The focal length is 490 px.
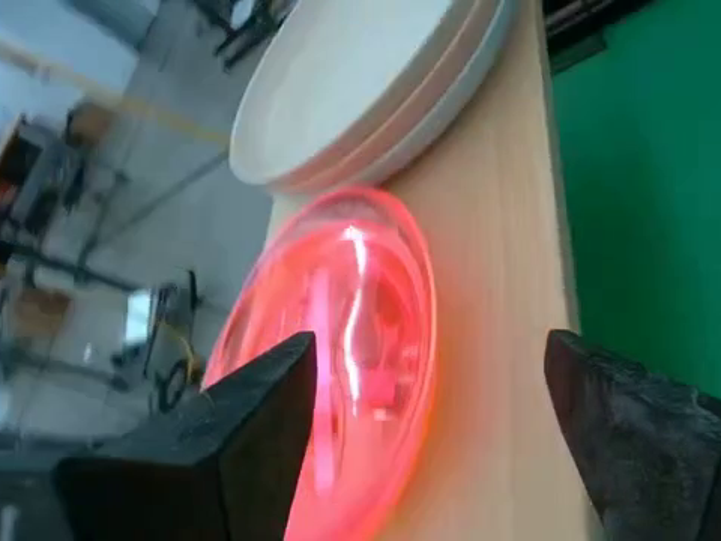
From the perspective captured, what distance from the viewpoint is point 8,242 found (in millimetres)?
2152

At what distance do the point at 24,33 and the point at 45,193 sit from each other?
7.461 ft

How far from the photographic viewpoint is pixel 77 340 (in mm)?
3249

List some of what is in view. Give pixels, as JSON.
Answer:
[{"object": "see-through pink plate", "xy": [355, 331]}]

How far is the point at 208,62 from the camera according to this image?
4.067 m

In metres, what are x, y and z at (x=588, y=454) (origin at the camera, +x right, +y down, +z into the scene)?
(0.042, 0.034, 0.086)

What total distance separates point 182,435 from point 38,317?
13.222 feet

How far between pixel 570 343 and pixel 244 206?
2.743 m

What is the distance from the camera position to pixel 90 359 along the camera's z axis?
2952 millimetres

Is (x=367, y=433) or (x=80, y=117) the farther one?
(x=80, y=117)

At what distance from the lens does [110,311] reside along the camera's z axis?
305.6cm

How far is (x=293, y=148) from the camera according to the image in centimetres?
28.4

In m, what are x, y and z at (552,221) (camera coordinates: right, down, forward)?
(0.069, -0.018, 0.171)

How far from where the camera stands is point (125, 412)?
2.411 metres

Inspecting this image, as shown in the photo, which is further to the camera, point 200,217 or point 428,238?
point 200,217

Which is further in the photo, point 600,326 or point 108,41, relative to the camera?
point 108,41

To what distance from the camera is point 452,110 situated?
21.8 centimetres

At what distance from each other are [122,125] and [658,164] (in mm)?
5886
